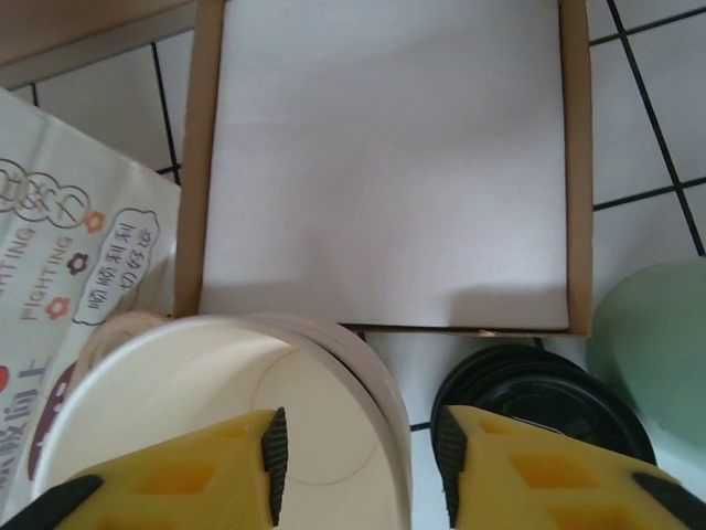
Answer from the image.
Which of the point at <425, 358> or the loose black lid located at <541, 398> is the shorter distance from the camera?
The loose black lid located at <541, 398>
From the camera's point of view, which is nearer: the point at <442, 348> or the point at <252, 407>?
The point at <252, 407>
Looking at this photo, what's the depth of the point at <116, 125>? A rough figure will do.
12 in
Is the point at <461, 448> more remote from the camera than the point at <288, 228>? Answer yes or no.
No
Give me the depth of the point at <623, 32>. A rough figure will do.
10 in
